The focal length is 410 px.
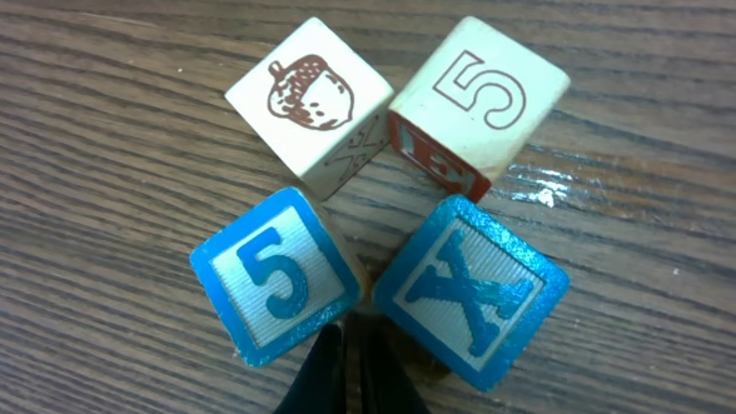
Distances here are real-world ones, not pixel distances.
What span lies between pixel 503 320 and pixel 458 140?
3.9cm

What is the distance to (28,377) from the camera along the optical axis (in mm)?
121

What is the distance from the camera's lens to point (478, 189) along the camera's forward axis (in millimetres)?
99

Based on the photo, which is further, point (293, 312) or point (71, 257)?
point (71, 257)

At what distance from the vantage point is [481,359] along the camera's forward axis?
8.2cm

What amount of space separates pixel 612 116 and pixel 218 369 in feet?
0.446

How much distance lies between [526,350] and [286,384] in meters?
0.066

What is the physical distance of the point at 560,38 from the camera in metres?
0.124

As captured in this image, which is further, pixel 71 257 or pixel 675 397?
pixel 71 257

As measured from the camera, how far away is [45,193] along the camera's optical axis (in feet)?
0.433

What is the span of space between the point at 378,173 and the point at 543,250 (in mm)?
52

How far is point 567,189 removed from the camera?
11.6 cm

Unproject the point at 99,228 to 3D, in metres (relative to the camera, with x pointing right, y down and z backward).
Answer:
(-0.086, 0.007, -0.128)

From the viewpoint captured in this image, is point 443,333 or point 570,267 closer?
point 443,333

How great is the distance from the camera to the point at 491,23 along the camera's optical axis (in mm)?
127

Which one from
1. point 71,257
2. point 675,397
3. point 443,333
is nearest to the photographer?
point 443,333

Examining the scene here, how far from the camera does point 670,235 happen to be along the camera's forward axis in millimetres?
111

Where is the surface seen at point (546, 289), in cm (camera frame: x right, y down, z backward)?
(3.6, 1.7, -8.2)

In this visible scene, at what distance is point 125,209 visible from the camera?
0.128m

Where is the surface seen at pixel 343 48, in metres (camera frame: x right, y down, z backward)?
(-0.006, -0.039, -0.097)

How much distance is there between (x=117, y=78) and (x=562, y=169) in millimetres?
148

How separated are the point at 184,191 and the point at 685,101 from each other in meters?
0.152

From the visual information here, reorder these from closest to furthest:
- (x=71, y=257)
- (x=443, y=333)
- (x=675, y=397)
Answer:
1. (x=443, y=333)
2. (x=675, y=397)
3. (x=71, y=257)
